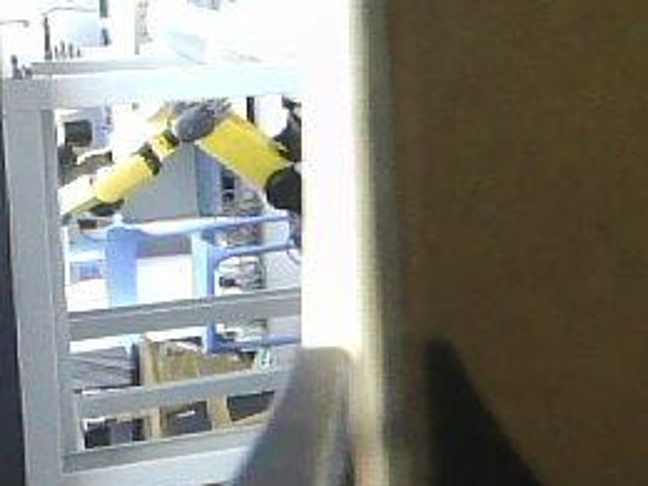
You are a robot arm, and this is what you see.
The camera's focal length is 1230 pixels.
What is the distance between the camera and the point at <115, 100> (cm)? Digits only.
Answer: 179.2
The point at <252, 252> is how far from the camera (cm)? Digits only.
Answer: 494.5
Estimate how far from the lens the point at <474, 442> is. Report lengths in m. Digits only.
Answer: 0.097
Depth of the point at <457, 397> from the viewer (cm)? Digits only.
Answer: 10.5
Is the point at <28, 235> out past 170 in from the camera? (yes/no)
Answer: No
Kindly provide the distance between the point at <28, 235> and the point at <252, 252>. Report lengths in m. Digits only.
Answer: 3.156
